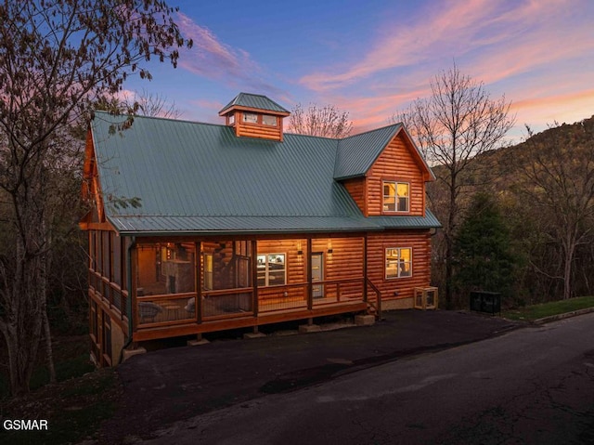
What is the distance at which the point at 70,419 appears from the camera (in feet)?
25.4

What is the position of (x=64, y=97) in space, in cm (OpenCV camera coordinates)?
(-509, -274, 920)

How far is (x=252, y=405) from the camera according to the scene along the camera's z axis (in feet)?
28.1

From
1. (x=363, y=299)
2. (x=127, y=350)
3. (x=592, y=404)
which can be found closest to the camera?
(x=592, y=404)

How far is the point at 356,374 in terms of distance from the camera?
416 inches

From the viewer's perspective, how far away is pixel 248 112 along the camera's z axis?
2017cm

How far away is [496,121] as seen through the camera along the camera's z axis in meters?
24.8

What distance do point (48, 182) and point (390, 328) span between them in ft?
42.0

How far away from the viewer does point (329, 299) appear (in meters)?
17.1

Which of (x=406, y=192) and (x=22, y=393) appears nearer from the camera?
(x=22, y=393)

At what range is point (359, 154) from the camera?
20484 mm

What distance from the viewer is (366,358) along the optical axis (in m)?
12.0

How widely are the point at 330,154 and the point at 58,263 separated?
2123 cm

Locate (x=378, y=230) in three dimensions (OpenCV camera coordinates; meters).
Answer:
(3.47, 0.36, 17.95)

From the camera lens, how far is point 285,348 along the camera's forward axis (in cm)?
1291

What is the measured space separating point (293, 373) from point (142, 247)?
13200 millimetres

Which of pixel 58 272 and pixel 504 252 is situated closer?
pixel 504 252

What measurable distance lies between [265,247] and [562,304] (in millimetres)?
15622

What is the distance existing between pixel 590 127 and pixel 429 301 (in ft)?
77.3

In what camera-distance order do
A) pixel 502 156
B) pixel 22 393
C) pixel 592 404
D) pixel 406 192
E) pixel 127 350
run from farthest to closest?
pixel 502 156, pixel 406 192, pixel 127 350, pixel 22 393, pixel 592 404

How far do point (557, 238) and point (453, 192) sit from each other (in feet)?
44.6

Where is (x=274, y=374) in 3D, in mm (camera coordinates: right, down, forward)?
(-566, 3791, 10477)

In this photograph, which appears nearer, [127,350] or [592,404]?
[592,404]
